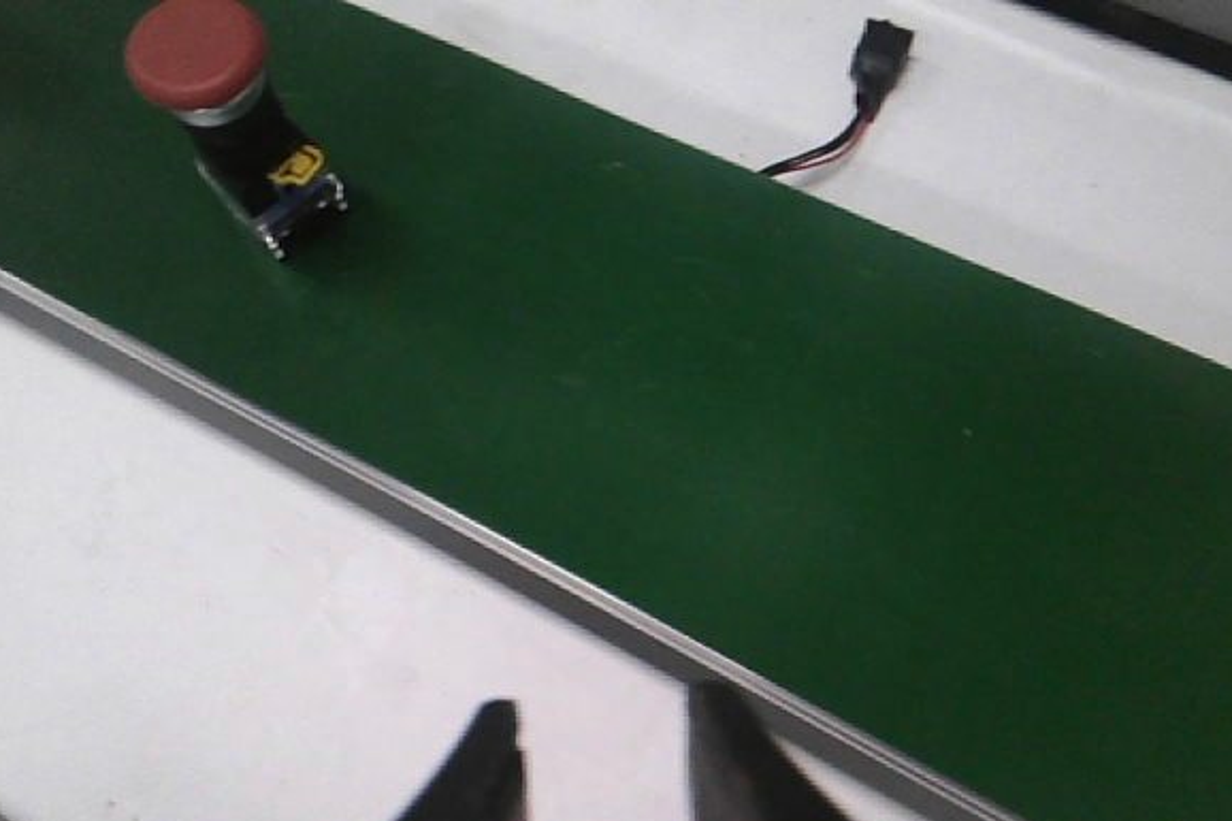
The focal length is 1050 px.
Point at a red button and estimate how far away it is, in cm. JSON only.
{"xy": [192, 52], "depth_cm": 26.2}
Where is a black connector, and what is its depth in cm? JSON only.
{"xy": [885, 43], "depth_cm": 42.3}
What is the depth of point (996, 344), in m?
0.316
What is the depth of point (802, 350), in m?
0.319
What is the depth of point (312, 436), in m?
0.320
